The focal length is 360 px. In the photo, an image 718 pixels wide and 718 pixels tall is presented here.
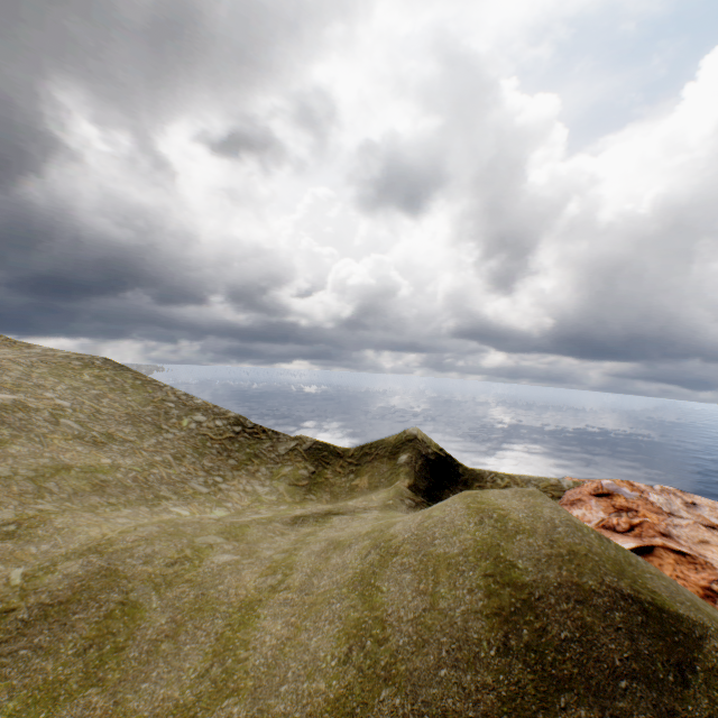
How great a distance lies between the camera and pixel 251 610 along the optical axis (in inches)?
369

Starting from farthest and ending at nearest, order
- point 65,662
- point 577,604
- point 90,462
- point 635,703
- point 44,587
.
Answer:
point 90,462 > point 44,587 > point 65,662 > point 577,604 > point 635,703

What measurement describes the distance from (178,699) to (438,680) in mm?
5191

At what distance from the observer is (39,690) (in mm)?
7352

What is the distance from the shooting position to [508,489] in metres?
11.8

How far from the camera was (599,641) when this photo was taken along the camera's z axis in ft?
22.0

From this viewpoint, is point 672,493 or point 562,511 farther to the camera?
point 672,493

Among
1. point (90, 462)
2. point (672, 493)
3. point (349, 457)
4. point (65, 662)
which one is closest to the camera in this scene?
point (65, 662)

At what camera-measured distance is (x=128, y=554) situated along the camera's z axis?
1112 centimetres

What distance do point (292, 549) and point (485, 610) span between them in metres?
7.52

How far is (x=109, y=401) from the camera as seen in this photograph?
2777 centimetres

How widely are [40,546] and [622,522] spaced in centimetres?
2615

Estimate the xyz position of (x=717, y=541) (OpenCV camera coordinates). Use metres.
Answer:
(19.98, 10.16, 20.02)

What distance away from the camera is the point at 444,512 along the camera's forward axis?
35.7 feet

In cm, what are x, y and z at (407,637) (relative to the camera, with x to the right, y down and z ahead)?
(99, 568, 732)

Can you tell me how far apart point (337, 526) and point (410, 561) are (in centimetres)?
767

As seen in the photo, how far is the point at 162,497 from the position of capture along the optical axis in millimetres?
19453

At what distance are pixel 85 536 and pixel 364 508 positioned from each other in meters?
13.6

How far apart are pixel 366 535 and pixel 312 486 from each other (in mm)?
16874

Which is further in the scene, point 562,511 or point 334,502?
point 334,502

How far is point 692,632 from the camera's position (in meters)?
7.08

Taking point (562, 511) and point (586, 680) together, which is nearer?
point (586, 680)

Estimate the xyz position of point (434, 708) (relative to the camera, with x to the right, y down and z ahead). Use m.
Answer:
(1.31, 6.04, 6.20)
